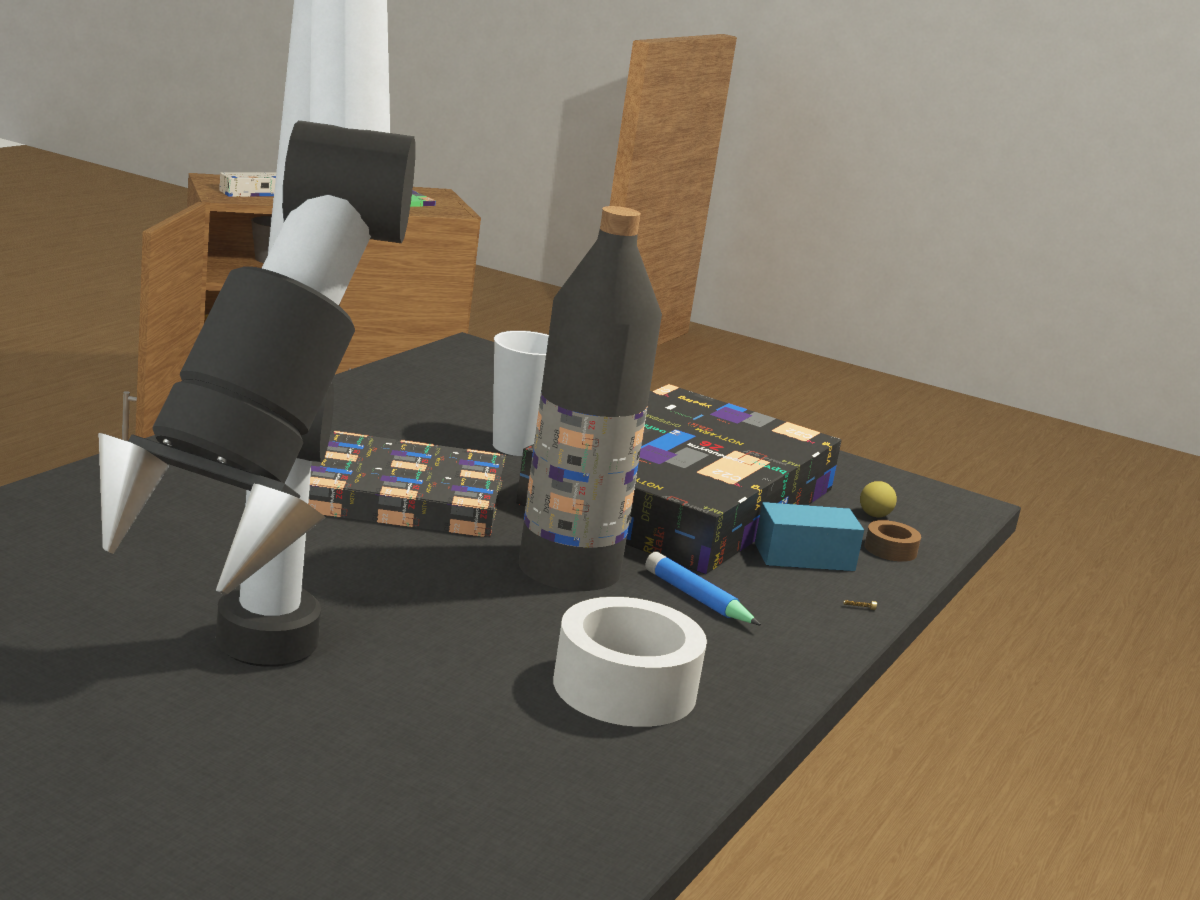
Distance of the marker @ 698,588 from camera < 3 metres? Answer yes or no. Yes
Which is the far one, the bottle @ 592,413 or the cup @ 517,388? The cup
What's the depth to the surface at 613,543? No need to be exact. 1.3 metres
